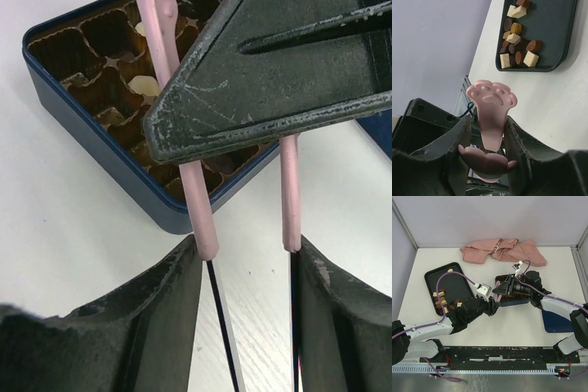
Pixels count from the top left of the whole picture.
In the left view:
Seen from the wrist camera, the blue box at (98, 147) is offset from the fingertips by 0.109 meters left.
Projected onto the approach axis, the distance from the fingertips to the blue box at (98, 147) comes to 0.113 meters.
